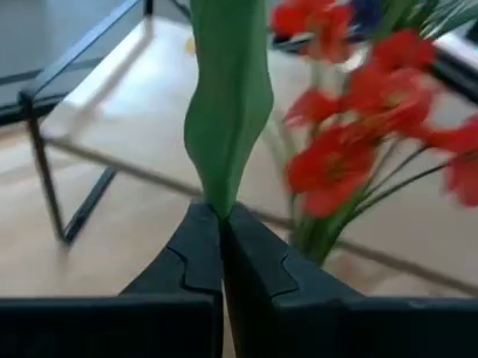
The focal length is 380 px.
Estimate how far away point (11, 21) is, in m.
2.217
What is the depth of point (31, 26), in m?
2.212
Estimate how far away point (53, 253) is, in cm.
36.4
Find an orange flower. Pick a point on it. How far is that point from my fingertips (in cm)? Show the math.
Where the fingertips would meet: pixel (222, 221), depth ~ 11.0 cm
Orange flower: pixel (329, 169), depth ~ 14.9 cm
Forward = object depth - fingertip depth = 14.9 - 11.0 = 3.9 cm
Right of the fingertips ~ 4.6 cm
Down from the fingertips ~ -1.4 cm
Total distance = sqrt(forward**2 + right**2 + down**2) = sqrt(3.9**2 + 4.6**2 + (-1.4)**2) = 6.2 cm
